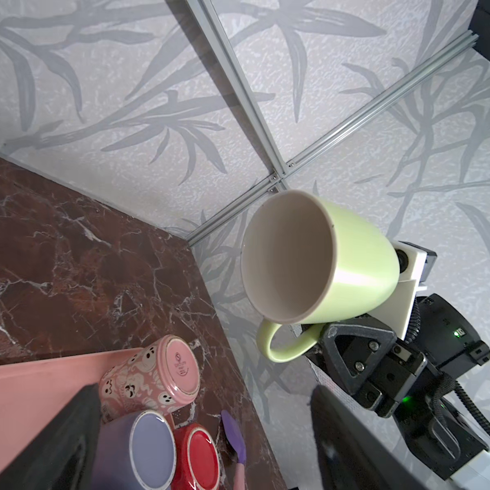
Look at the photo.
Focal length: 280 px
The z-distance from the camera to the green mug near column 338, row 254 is 15 centimeters.
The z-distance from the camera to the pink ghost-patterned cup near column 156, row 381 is 34 centimeters.
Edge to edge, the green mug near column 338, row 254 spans 9 centimeters.
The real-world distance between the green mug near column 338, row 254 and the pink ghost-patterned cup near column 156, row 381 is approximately 28 centimeters.
